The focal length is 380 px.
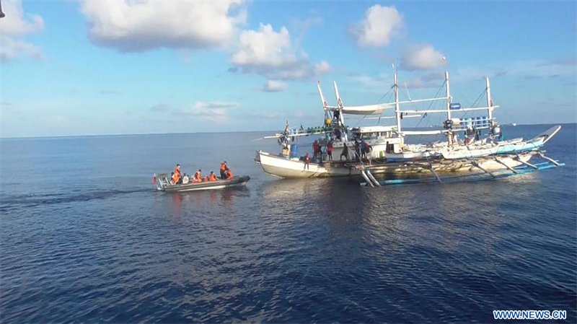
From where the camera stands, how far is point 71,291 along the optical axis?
18531 millimetres

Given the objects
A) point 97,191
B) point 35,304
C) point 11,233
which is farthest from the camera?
point 97,191

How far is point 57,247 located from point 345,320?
65.9 ft

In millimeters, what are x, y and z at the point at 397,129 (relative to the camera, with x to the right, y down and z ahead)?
(14536, -4318, 50594)

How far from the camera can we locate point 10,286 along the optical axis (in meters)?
19.3

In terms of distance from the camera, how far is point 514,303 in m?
16.2

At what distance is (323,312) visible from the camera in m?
15.9

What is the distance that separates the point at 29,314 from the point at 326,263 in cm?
1415

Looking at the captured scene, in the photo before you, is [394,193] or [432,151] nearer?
[394,193]

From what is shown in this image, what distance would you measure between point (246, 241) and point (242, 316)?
31.9ft

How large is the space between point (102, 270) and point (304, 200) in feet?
68.5

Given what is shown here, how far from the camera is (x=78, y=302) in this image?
17.4m

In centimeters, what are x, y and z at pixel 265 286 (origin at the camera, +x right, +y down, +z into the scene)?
(-110, 603, 1839)

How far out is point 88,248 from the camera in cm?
2472

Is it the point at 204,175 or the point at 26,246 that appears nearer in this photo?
the point at 26,246

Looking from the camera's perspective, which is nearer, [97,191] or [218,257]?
[218,257]

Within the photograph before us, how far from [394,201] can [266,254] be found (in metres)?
17.3

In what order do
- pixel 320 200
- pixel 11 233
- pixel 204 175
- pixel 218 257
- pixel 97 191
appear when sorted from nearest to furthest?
pixel 218 257, pixel 11 233, pixel 320 200, pixel 97 191, pixel 204 175

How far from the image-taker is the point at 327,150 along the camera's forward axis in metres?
51.0

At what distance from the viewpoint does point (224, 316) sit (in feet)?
52.0

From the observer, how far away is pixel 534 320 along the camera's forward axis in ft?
50.0

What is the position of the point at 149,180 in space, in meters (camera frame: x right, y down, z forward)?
(-20.27, 2.74, 55.53)

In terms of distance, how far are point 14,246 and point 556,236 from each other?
35.6 m
